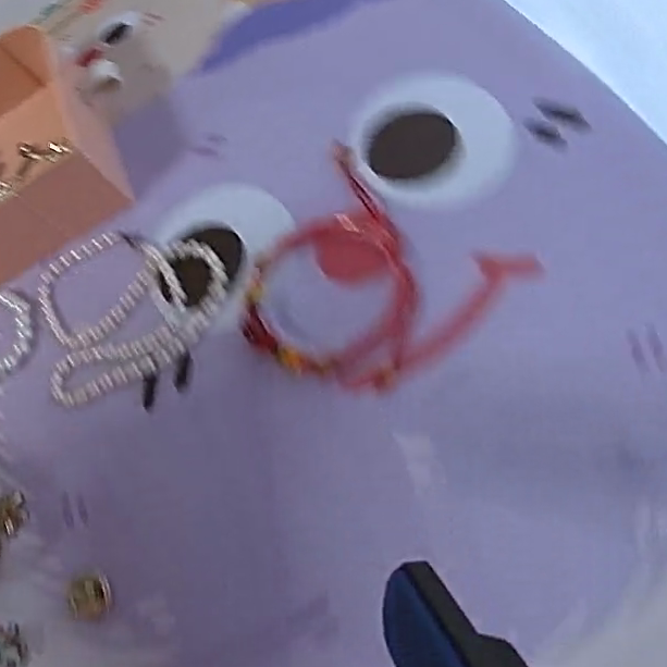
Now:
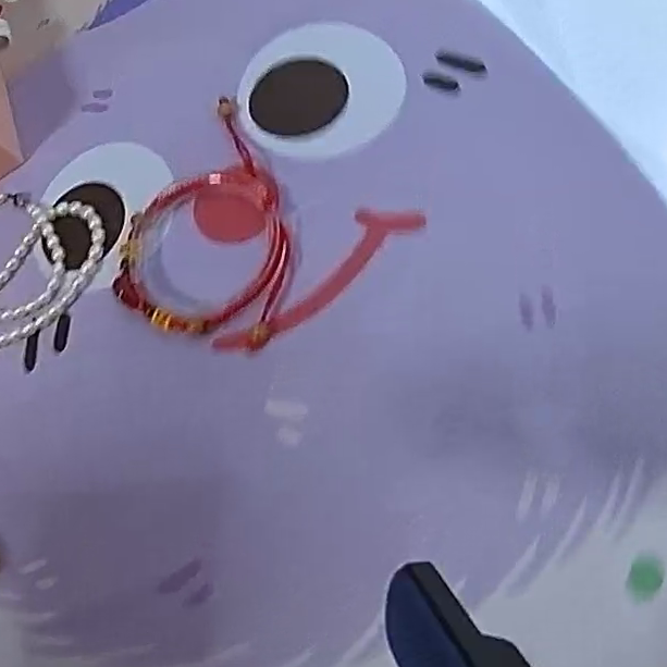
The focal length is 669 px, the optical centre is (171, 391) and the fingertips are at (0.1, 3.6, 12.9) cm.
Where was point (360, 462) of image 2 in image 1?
[486, 497]
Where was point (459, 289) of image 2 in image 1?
[574, 331]
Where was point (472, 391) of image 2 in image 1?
[589, 426]
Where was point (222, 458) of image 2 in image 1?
[351, 495]
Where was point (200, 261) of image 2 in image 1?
[327, 303]
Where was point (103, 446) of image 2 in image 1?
[229, 484]
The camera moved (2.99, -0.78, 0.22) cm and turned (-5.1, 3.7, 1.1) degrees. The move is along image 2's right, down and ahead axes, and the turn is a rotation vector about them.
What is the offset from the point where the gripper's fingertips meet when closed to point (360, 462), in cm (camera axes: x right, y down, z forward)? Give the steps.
Same point in image 1: (486, 497)
Lens distortion: too large to triangulate
Estimated depth ~ 20.1 cm
Right of the camera ~ 5.9 cm
Down from the camera ~ 2.2 cm
From the fingertips = (right, down, depth) - fingertips = (5.9, 2.2, 20.1) - (0.1, 3.6, 12.9) = (5.8, -1.4, 7.2) cm
Is that point where the fingertips would close? no
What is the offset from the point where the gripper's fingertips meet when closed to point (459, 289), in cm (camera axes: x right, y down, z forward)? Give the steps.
Same point in image 1: (574, 331)
Lens distortion: too large to triangulate
Estimated depth ~ 19.8 cm
Right of the camera ~ 9.2 cm
Down from the camera ~ -3.2 cm
From the fingertips = (right, down, depth) - fingertips = (9.2, -3.2, 19.8) - (0.1, 3.6, 12.9) = (9.1, -6.8, 6.9) cm
Is that point where the fingertips would close? no
